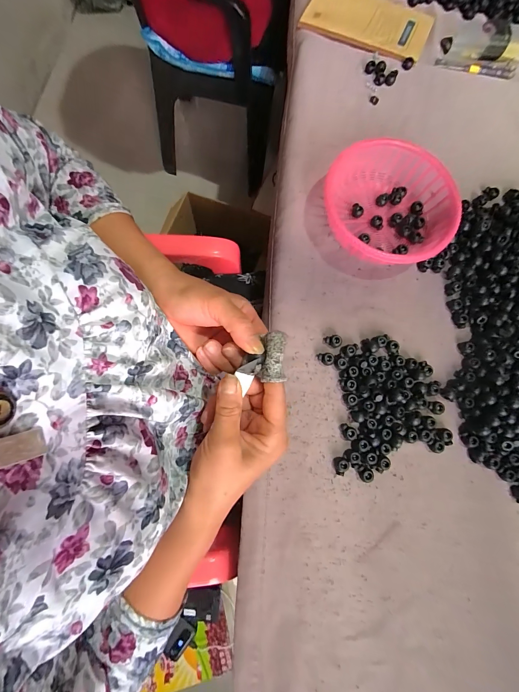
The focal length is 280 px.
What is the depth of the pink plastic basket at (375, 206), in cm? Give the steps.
Opposite edges: (323, 201), (461, 201)
Actual size ≈ 17.9 cm
Size in pixels = 461 - 323 = 138 px
Distance = focal length × actual size / size in pixels = 280 × 17.9 / 138 = 36.3 cm
